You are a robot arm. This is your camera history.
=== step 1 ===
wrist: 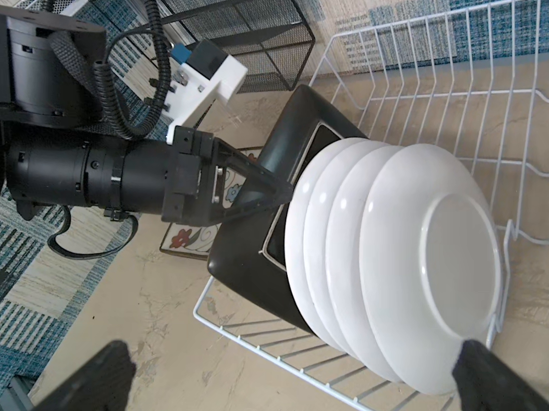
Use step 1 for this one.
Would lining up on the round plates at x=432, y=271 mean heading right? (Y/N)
Y

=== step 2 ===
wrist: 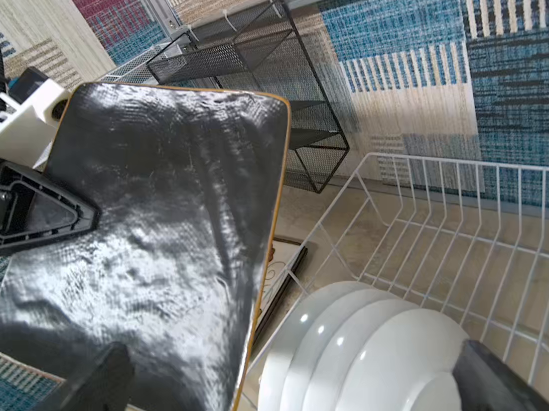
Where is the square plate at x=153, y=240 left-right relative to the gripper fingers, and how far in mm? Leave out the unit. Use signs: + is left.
98

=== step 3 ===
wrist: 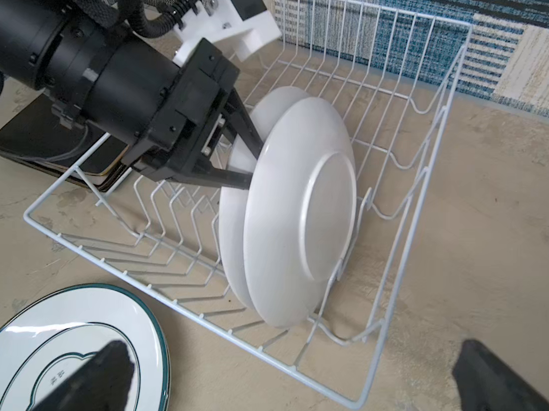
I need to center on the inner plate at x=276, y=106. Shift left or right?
left

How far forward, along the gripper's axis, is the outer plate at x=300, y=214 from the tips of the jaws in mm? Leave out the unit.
161

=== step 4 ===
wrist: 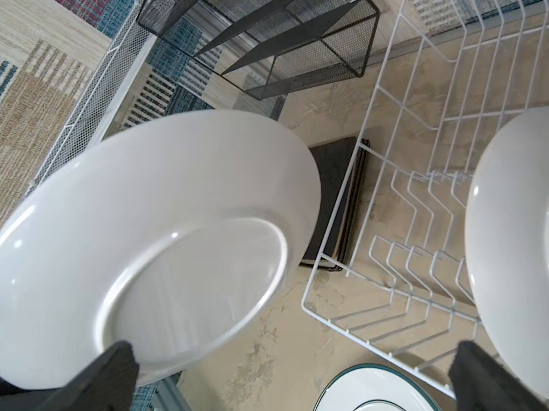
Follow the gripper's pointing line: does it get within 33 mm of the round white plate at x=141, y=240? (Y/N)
N

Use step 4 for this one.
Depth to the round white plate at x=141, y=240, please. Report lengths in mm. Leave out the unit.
148

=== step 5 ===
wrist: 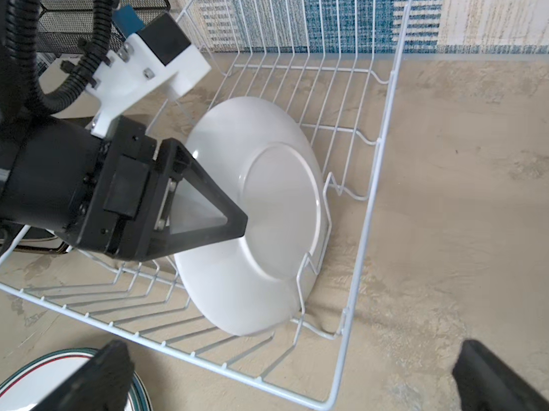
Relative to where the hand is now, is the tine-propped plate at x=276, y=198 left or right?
left

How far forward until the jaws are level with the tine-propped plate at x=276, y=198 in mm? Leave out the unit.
188

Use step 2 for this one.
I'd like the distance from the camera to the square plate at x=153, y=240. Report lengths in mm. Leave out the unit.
240

